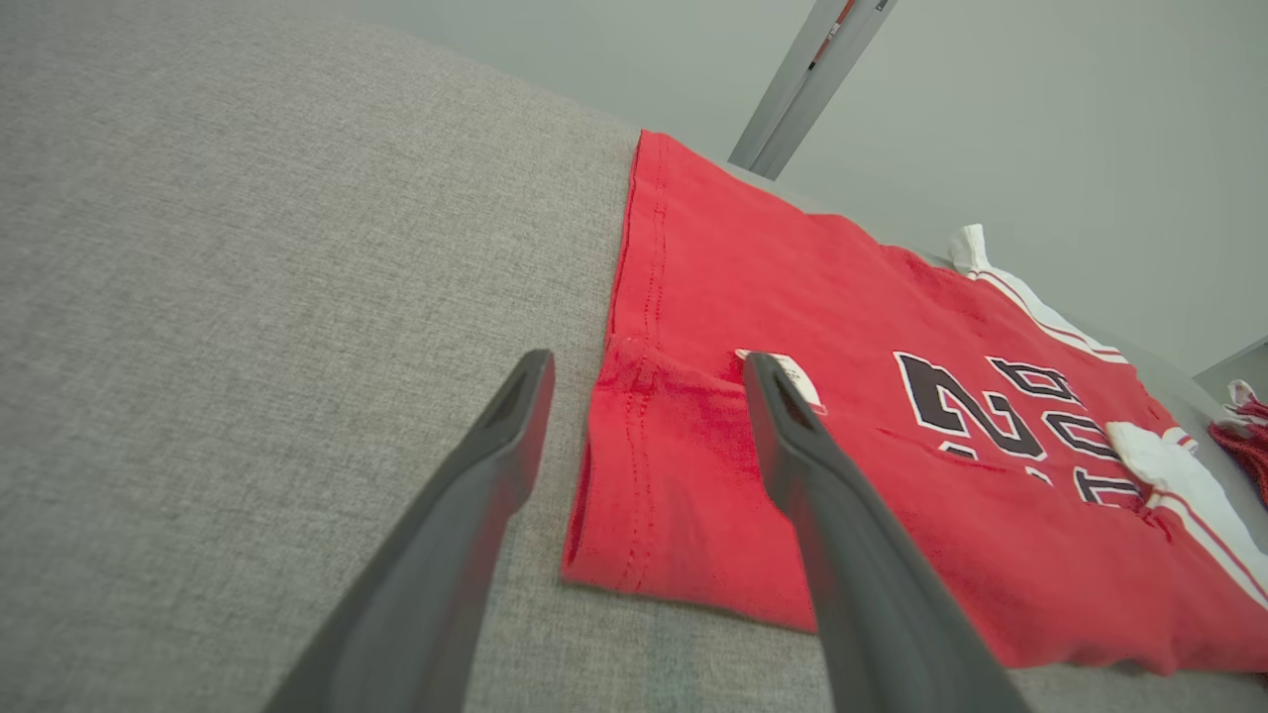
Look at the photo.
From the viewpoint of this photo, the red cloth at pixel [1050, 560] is 16.8 centimetres away.
